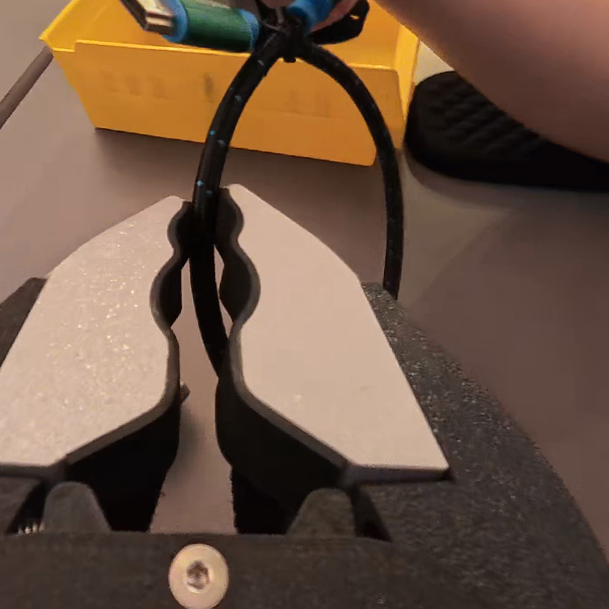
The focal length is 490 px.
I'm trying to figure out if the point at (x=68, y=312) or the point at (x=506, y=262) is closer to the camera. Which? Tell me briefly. It looks like the point at (x=68, y=312) is nearer.
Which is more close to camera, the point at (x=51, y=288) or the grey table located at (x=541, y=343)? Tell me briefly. It's the point at (x=51, y=288).
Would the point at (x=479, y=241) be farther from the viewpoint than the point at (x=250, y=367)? yes
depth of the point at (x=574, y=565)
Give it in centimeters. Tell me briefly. About 6.7 cm from the camera.
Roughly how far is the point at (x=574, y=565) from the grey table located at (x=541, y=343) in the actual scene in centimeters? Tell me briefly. Estimated: 30.0 cm.
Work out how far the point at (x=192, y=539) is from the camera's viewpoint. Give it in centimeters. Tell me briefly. Somewhere near 5.5 cm.
